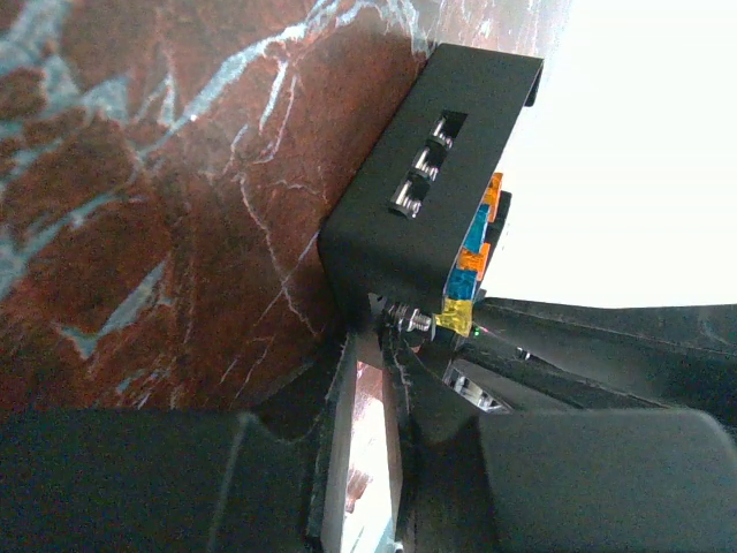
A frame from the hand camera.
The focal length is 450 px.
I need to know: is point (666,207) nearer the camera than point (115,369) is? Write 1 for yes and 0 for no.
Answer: 0
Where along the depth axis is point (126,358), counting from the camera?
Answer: Close to 6.4 centimeters.
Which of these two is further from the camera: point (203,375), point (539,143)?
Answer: Point (539,143) is the farther one.
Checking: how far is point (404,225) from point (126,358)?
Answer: About 6.3 centimeters.
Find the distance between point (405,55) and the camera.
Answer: I'd say 12.1 centimeters.
